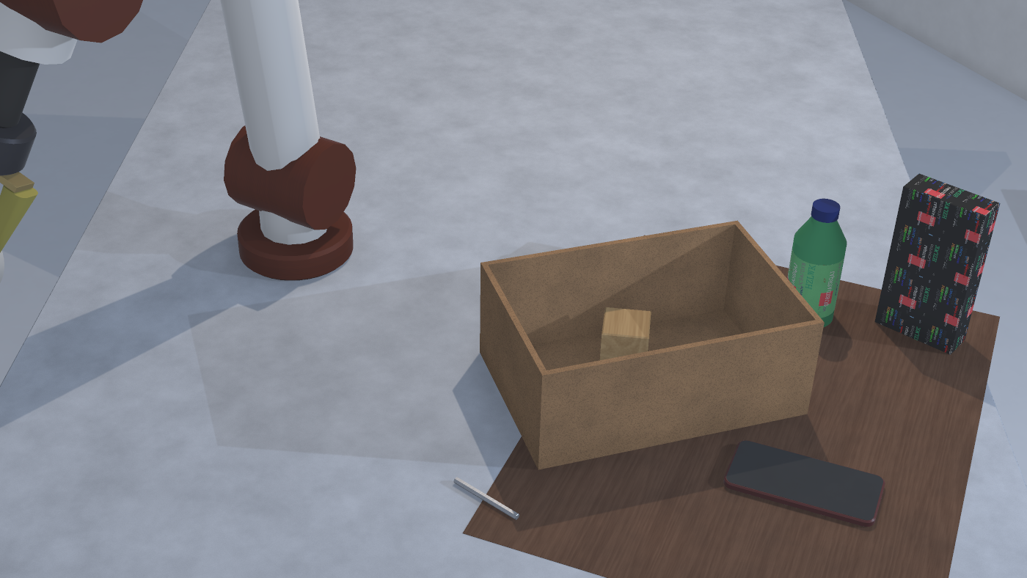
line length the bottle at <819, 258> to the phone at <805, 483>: 0.3 meters
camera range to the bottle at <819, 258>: 1.5 meters
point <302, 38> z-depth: 1.5 meters
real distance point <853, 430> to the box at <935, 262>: 0.2 meters
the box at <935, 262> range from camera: 1.5 meters
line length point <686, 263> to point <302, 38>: 0.5 meters
